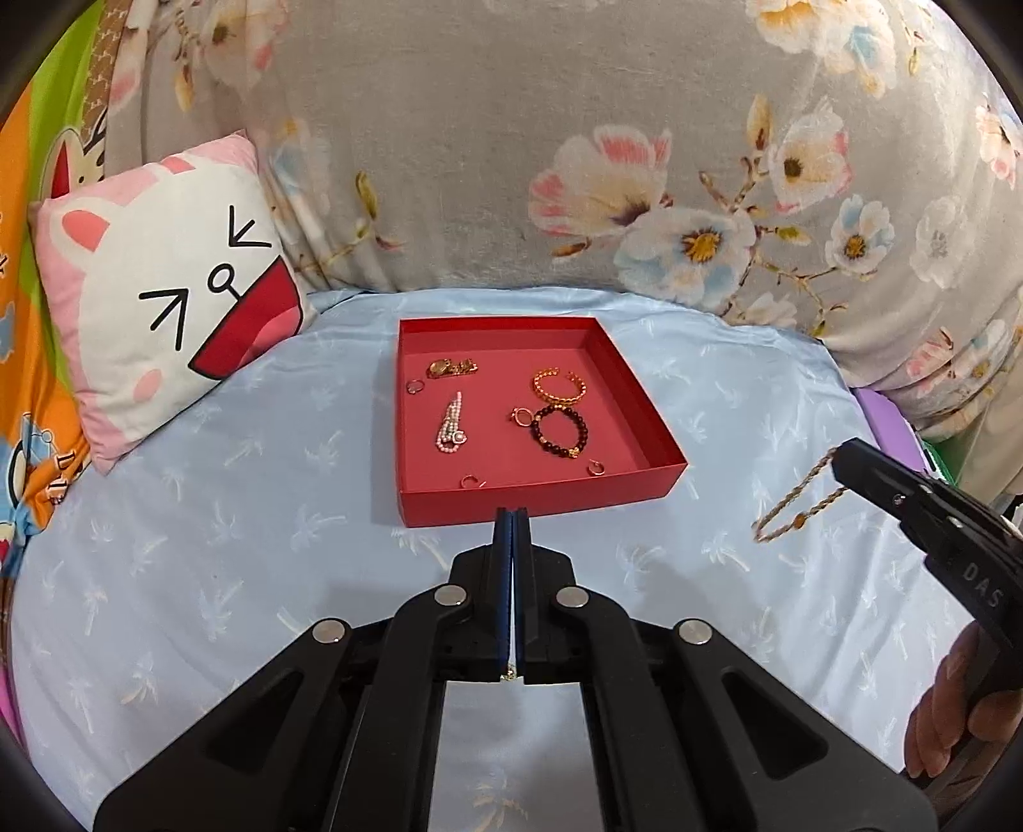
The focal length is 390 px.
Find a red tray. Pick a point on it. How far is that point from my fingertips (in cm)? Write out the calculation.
Where the fingertips would meet: at (511, 518), depth ≈ 13.1 cm
Red tray: at (544, 496), depth ≈ 30.1 cm
Ahead = object depth - fingertip depth = 30.1 - 13.1 = 17.0 cm
Right of the fingertips ≈ 2.6 cm
Down from the fingertips ≈ 2.8 cm
Distance = sqrt(ahead^2 + right^2 + down^2) = sqrt(17.0^2 + 2.6^2 + 2.8^2) = 17.4 cm
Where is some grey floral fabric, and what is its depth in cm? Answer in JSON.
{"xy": [512, 160], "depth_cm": 41.6}
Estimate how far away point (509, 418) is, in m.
0.404
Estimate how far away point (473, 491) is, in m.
0.278
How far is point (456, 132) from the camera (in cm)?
38.3
